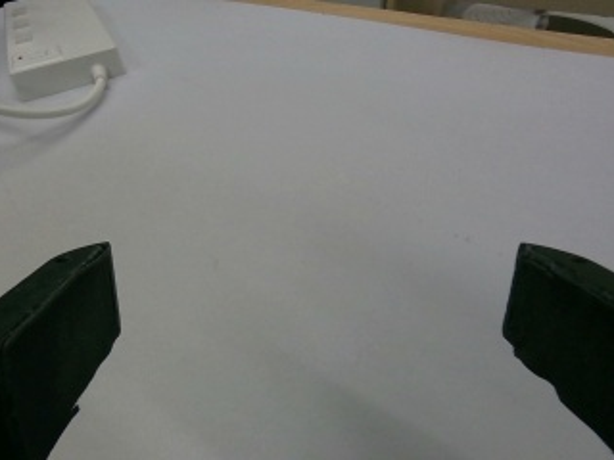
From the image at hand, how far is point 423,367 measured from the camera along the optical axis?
0.156 meters

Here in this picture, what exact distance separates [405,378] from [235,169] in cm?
15.0

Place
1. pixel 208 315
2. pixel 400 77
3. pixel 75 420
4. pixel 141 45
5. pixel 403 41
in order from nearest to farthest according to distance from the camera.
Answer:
pixel 75 420, pixel 208 315, pixel 400 77, pixel 403 41, pixel 141 45

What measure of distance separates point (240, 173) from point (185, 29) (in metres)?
0.256

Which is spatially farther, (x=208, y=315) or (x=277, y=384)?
(x=208, y=315)

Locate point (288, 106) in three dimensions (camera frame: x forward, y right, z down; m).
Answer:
(0.294, -0.014, -0.087)

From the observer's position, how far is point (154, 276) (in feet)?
0.617

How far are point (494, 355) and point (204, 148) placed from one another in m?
0.195

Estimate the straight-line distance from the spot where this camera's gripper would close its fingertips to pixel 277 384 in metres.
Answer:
0.064

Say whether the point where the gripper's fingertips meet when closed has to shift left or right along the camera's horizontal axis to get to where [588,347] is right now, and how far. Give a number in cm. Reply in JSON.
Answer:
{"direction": "right", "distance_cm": 5.0}

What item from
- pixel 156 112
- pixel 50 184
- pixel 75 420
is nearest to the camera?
pixel 75 420

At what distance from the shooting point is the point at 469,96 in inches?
11.56

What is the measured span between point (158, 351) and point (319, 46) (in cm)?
30.0

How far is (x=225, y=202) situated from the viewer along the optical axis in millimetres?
224

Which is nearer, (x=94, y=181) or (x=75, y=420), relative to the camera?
(x=75, y=420)

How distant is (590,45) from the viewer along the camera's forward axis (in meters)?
0.384

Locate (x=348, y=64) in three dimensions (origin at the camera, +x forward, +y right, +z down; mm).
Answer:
(337, 32, -133)

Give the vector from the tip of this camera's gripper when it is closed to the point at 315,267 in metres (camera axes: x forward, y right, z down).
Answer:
(0.078, 0.004, 0.011)

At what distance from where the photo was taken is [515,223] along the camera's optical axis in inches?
8.17

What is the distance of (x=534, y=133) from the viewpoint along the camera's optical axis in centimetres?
26.0

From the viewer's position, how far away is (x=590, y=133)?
0.847ft

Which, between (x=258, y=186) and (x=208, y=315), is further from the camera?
(x=258, y=186)

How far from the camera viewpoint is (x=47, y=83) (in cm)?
31.8

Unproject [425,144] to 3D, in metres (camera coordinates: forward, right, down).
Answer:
(0.256, 0.070, -0.051)

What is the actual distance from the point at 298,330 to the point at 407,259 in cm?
6.1

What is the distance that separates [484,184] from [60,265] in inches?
8.23

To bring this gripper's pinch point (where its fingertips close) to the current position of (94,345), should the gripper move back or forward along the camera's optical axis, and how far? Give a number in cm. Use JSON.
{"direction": "back", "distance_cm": 3.6}
